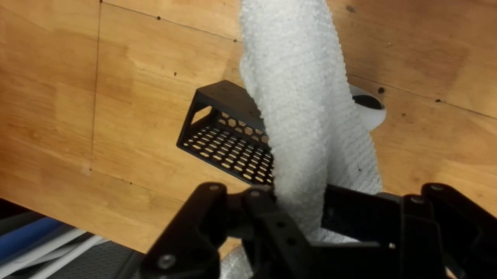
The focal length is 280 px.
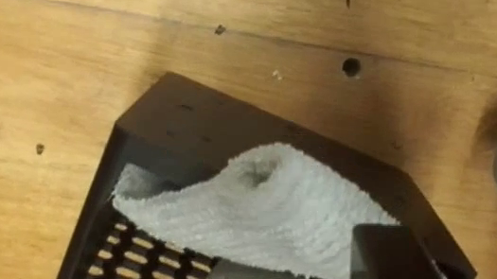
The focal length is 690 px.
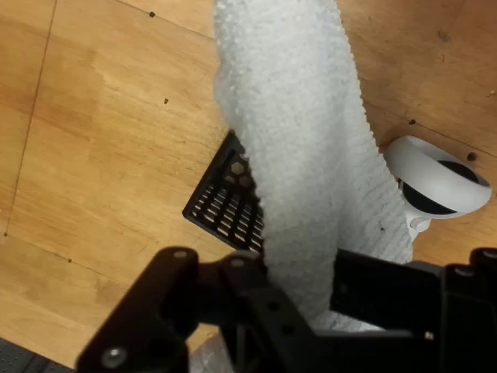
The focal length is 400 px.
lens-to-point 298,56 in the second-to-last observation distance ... 355 millimeters.
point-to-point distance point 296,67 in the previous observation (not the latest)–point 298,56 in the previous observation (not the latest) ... 6 millimeters.
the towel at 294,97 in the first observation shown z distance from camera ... 133 millimeters.
